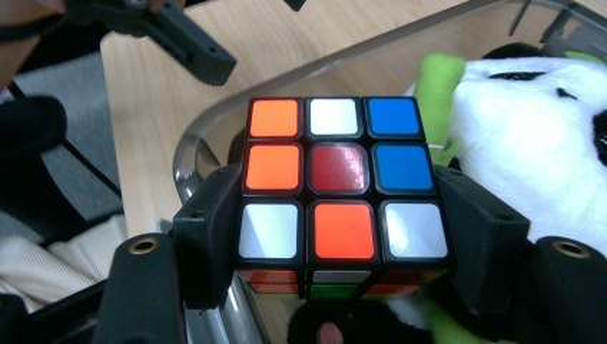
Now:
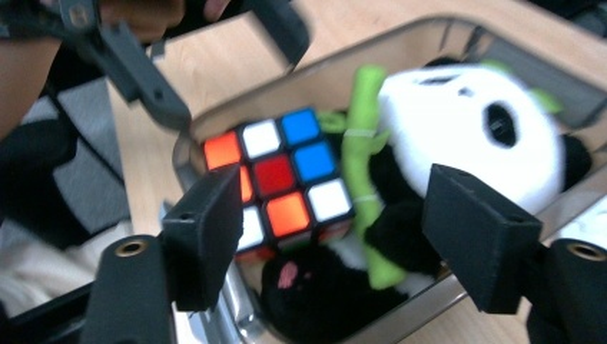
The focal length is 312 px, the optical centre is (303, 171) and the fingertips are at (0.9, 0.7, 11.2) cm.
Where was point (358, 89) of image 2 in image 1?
[427, 85]
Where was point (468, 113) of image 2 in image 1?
[570, 125]
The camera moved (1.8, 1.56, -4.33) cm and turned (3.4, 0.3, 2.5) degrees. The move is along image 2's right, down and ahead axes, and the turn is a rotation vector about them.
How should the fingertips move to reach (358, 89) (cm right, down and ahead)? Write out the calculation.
Same point in image 1: (427, 85)
Lens distortion: small
With the camera's turn undone = (427, 85) rotated by (-3.4, -0.3, -2.5) degrees = (420, 100)
Shift in x = 420 - 358 = 62 px
Pixels from centre = 420 - 303 = 117 px
Depth = (focal length × move right - pixels from centre × move ahead) / shift = (312 × 1.8 - 117 × (-4.33)) / 62 = (561.6 - (-506.61)) / 62 = 1068.21 / 62 = 17.2 cm
Right of the camera = (x - centre x) × depth / focal length = (358 - 303) × 17.2 / 312 = 3.0 cm
Down from the camera = (y - centre y) × depth / focal length = (89 - 171) × 17.2 / 312 = -4.5 cm
Offset = (right, down, depth) - fingertips = (3.0, -4.5, 17.2) - (0.9, 0.7, 11.2) = (2.1, -5.2, 6.0) cm
Between the fingers? no
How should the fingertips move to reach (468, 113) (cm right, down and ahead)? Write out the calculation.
Same point in image 1: (570, 125)
Lens distortion: small
With the camera's turn undone = (570, 125) rotated by (-3.4, -0.3, -2.5) degrees = (563, 133)
Shift in x = 563 - 468 = 95 px
Pixels from centre = 563 - 303 = 260 px
Depth = (focal length × move right - pixels from centre × move ahead) / shift = (312 × 1.8 - 260 × (-4.33)) / 95 = (561.6 - (-1125.8)) / 95 = 1687.4 / 95 = 17.8 cm
Right of the camera = (x - centre x) × depth / focal length = (468 - 303) × 17.8 / 312 = 9.4 cm
Down from the camera = (y - centre y) × depth / focal length = (113 - 171) × 17.8 / 312 = -3.3 cm
Offset = (right, down, depth) - fingertips = (9.4, -3.3, 17.8) - (0.9, 0.7, 11.2) = (8.5, -4.0, 6.6) cm
Between the fingers? no
